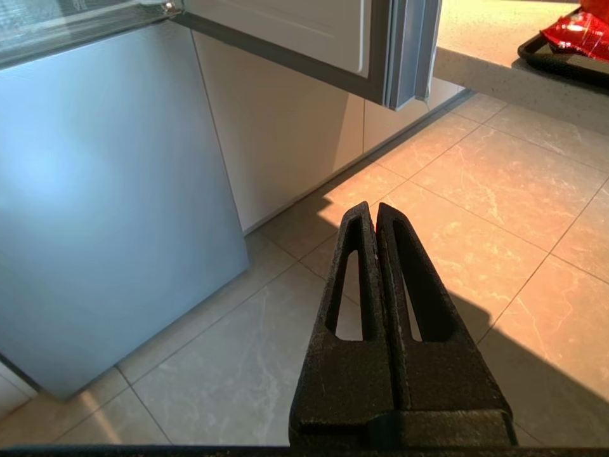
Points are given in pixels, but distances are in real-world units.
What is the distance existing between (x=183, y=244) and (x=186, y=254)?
0.036 m

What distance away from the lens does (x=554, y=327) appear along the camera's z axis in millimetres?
1117

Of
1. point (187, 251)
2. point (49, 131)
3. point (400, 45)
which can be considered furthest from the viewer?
point (187, 251)

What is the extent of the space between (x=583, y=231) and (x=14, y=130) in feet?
5.252

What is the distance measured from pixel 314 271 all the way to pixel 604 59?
103.1 cm

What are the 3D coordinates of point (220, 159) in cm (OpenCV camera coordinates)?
(-21.2, -17.4, 106.2)

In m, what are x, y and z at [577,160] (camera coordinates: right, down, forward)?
(1.154, -0.290, 1.647)

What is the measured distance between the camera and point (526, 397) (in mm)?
992

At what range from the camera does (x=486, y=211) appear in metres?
1.476

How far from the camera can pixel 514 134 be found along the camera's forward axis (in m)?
1.818

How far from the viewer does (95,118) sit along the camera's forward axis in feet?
2.679

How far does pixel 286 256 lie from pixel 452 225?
0.602 m

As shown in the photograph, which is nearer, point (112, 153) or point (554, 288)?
point (112, 153)

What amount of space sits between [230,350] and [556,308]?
3.147 feet

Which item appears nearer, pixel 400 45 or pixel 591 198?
pixel 400 45

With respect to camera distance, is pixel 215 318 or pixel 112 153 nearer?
pixel 112 153

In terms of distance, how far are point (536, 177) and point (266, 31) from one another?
1427 millimetres

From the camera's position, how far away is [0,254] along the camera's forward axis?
0.818 m

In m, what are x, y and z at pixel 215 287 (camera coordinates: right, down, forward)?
(-0.271, 0.180, 1.282)

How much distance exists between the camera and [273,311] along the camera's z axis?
125.4 centimetres

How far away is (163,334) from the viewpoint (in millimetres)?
1233

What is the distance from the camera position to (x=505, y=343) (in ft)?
3.608

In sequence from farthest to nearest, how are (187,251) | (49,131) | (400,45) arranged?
(187,251) > (49,131) > (400,45)
